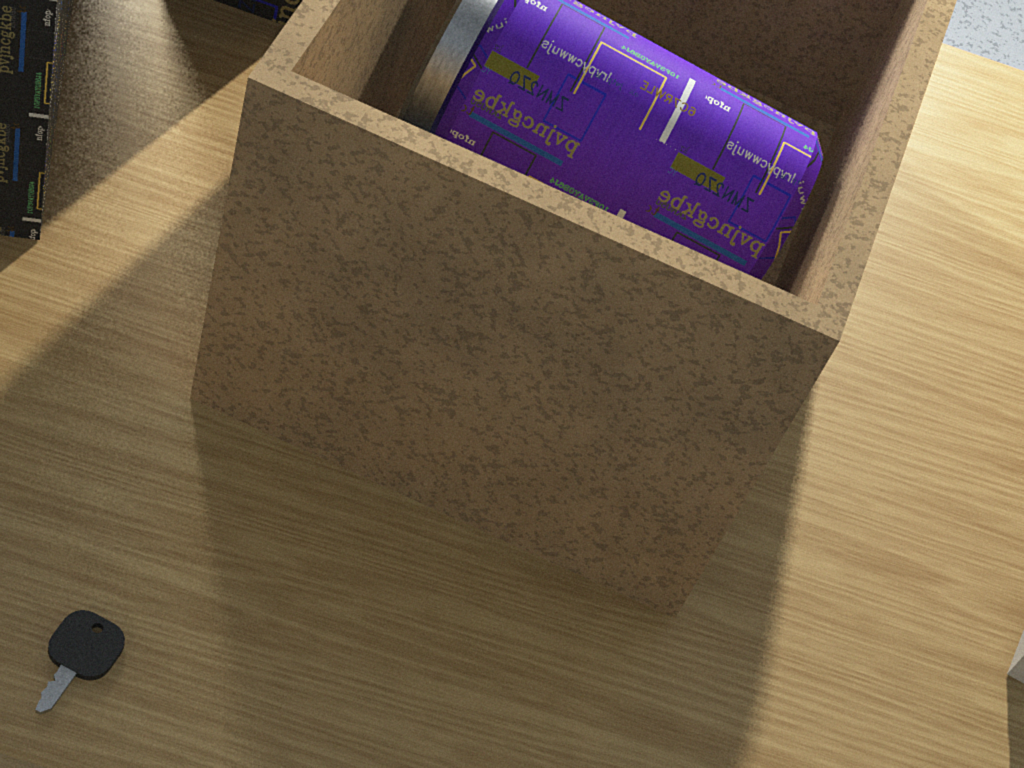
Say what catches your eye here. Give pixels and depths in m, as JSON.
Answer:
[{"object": "key", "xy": [80, 653], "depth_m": 0.662}]

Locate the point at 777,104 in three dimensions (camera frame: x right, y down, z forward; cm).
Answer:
(12.4, -13.0, 91.3)

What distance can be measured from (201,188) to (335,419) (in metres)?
0.14

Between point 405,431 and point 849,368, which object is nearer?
point 405,431

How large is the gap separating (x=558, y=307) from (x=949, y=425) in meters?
0.26

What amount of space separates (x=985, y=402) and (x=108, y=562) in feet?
1.24

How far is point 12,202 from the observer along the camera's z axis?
748 mm

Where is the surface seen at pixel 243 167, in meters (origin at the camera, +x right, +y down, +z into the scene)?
(-0.087, -0.070, 0.638)

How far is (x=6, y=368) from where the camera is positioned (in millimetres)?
728

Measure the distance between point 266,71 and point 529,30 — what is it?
0.423 ft

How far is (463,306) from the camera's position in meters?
0.65

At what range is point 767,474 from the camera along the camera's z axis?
78.3 cm

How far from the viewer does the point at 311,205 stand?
63.9 cm

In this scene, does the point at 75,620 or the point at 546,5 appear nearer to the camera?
the point at 75,620

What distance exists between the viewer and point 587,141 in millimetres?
706

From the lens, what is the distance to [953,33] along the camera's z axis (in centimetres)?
220.3

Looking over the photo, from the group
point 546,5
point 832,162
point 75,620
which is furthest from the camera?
point 832,162

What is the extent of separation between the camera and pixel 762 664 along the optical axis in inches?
28.67
